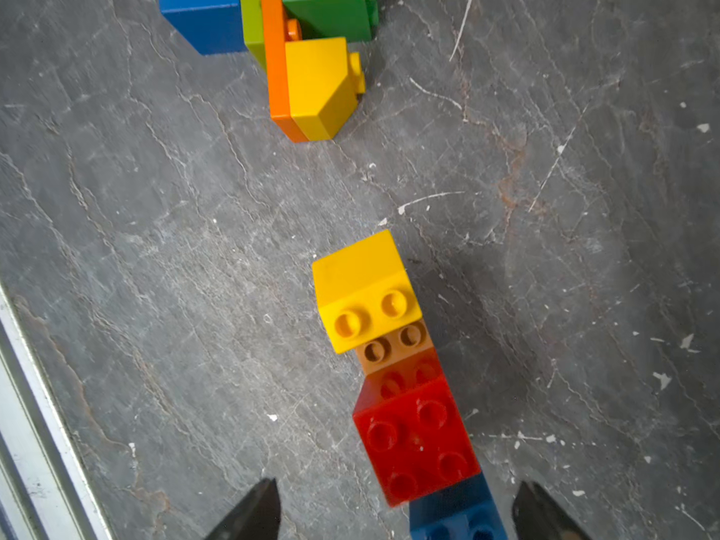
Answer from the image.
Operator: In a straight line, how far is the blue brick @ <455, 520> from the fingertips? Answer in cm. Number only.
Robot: 3.0
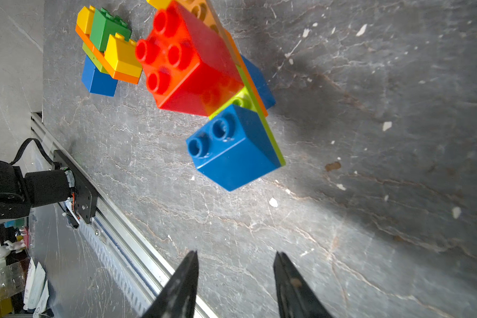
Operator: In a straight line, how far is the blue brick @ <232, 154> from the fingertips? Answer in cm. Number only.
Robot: 5.4
